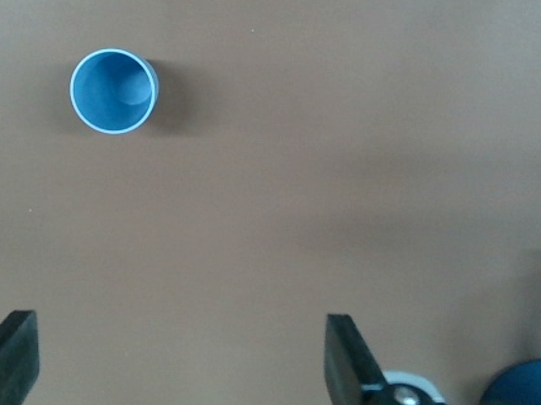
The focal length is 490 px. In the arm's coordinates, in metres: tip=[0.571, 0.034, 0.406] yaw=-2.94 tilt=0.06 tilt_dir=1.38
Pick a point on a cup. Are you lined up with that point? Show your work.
Cup: at (112, 85)
Going straight down, the gripper lands at: (213, 139)
Error right in the image ≈ -0.112 m
Error up in the image ≈ 0.064 m
Image right, in the arm's axes = (cos(yaw), sin(yaw)) = (cos(-2.94), sin(-2.94)) = (-0.980, -0.200)
Image up, in the arm's axes = (-sin(yaw), cos(yaw)) = (0.200, -0.980)
Move = error right * image right + error up * image up = -0.112 * (-0.980, -0.200) + 0.064 * (0.200, -0.980) = (0.123, -0.040) m
New position = tip + move = (0.571, 0.034) + (0.123, -0.040) = (0.694, -0.006) m
Length of the move = sqrt(0.123^2 + (-0.040)^2) = 0.129 m
Lined up (within 0.02 m)? 0.129 >= 0.02, so no
